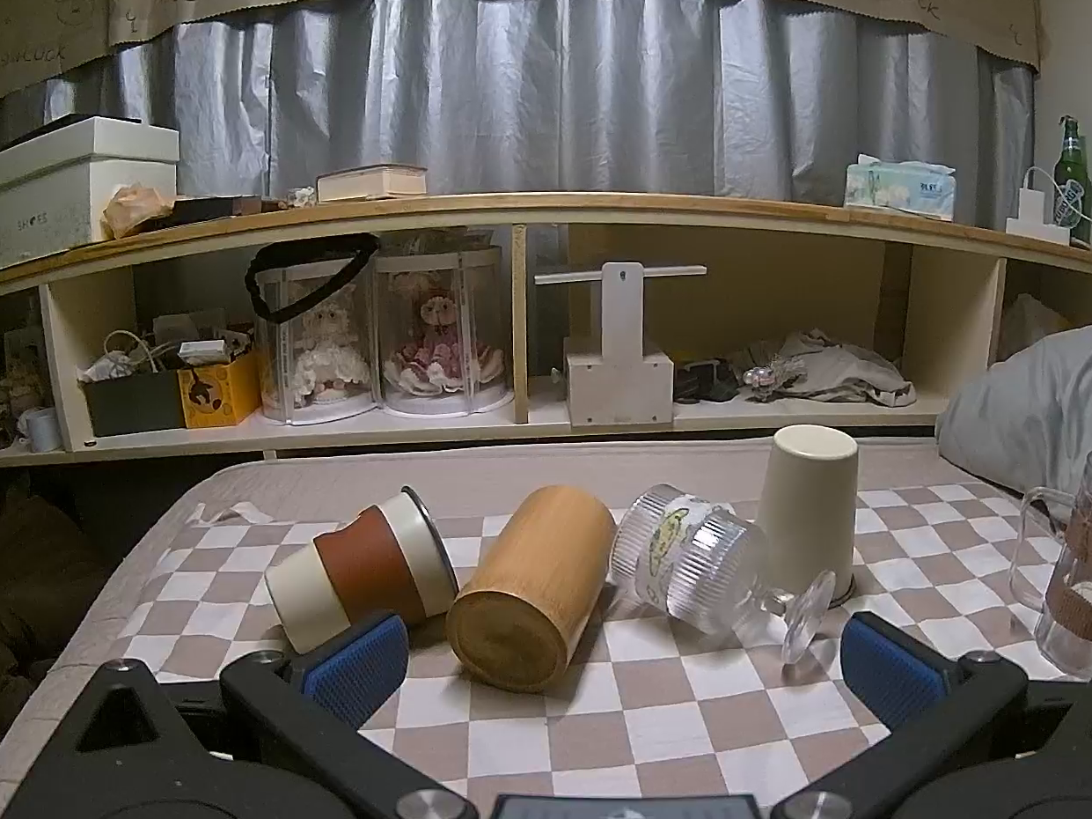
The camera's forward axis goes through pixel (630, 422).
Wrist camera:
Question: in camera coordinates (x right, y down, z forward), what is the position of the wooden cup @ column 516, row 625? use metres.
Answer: [-0.053, 0.081, 0.318]

